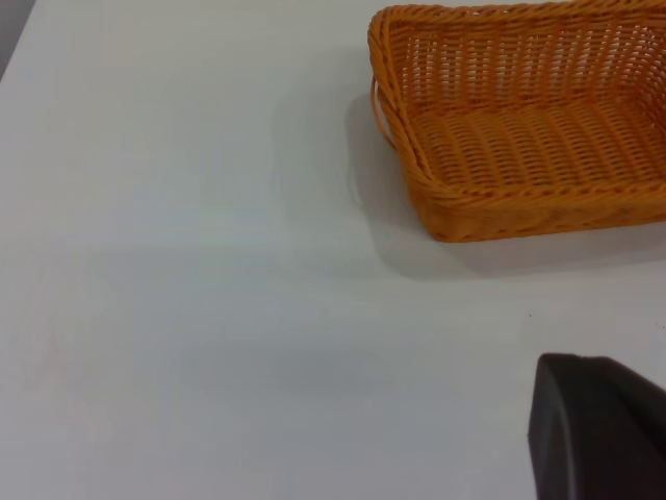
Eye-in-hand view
<question>Let me know the depth of the brown basket @ (520, 125). (Unit: millimetres) A rough figure will do. Write numbers in words.</question>
<answer>five hundred thirty-two millimetres</answer>
<question>what is distance between the spot at (226, 385) and the brown basket @ (520, 125)
(Unit: millimetres) A rough figure will do. Write numbers in words.</question>
<answer>three hundred twenty-three millimetres</answer>
<question>What is the distance between the camera and the spot at (640, 66) in millimetres? A rough figure will do. Write numbers in words.</question>
<answer>five hundred forty-eight millimetres</answer>
<question>Quick one: depth of the spot at (308, 229) in millimetres? A rough figure will do. Write numbers in words.</question>
<answer>four hundred fifty-three millimetres</answer>
<question>I need to know: is the spot at (378, 393) over 200 millimetres from the camera? Return a boolean.</question>
<answer>true</answer>
<question>Estimate the camera's range to the spot at (343, 454). (Unit: millimetres) A rough figure will do. Write numbers in words.</question>
<answer>three hundred sixty-three millimetres</answer>
